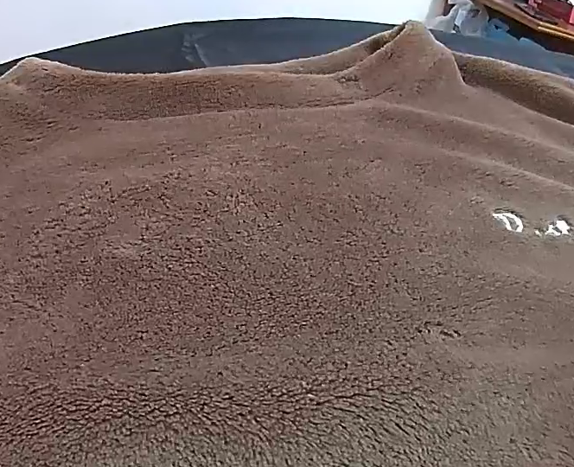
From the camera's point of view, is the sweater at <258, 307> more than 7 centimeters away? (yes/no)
yes
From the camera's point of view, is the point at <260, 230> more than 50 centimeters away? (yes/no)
no
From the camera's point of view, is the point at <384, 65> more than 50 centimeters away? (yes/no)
no
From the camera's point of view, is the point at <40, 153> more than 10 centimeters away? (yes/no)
yes
